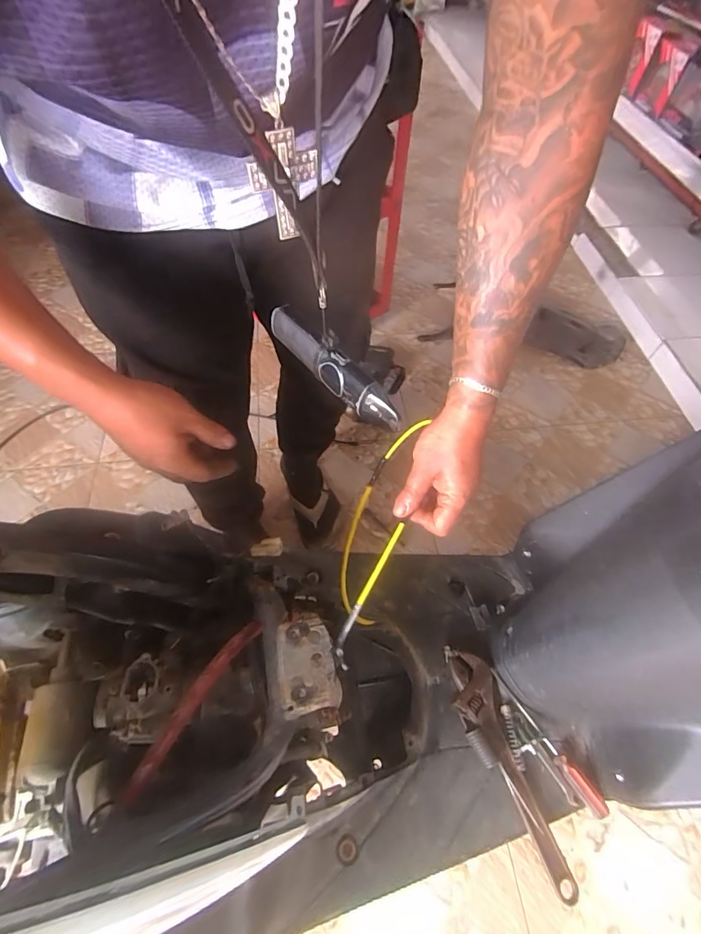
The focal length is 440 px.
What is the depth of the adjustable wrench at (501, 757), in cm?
57.9
